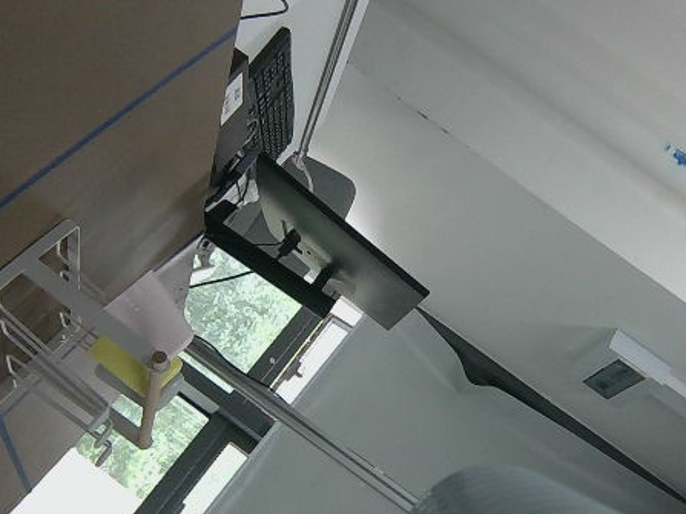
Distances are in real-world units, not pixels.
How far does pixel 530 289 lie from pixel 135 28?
224.3 cm

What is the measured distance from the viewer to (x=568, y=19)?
2635mm

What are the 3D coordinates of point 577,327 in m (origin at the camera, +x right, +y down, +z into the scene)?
(0.882, 0.265, 2.655)

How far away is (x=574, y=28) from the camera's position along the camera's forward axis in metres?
2.65

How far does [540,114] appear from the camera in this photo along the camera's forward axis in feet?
8.27

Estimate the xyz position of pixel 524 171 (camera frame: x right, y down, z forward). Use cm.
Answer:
(60.3, -28.5, 238.4)

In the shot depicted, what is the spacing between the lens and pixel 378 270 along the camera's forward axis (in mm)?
1052

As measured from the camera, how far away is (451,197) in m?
2.56

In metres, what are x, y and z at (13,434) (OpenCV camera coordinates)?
(-0.449, 0.243, 0.969)

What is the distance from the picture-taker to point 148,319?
71.1 centimetres

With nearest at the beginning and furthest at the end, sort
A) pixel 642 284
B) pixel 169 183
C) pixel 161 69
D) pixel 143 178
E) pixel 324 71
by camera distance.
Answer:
pixel 161 69, pixel 143 178, pixel 169 183, pixel 324 71, pixel 642 284

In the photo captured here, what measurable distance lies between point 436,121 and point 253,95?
4.140 feet

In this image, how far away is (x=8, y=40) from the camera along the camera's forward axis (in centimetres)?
49.0

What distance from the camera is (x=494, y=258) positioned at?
8.694ft

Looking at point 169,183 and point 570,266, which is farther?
point 570,266

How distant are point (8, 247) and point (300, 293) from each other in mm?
642

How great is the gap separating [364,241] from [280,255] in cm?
33.5

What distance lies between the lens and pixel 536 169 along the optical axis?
2402mm

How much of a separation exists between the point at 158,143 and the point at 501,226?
1.89 m

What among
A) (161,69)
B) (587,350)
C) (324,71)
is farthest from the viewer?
(587,350)

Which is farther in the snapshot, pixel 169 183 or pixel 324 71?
pixel 324 71

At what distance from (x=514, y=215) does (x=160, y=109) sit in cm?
187.7

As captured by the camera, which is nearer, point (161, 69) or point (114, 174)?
point (161, 69)
